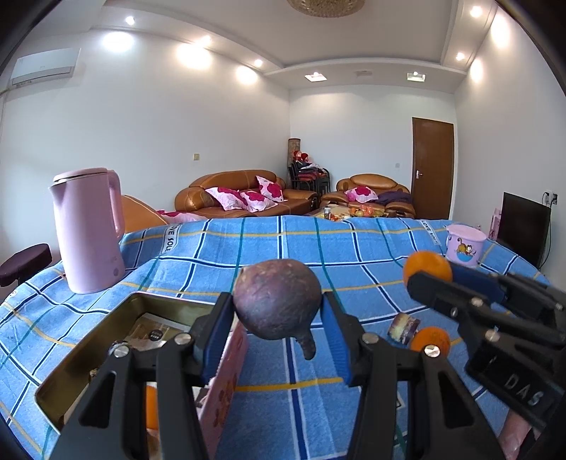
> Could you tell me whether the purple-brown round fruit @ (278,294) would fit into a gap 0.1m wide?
yes
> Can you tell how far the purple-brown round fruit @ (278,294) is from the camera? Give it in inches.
3.9in
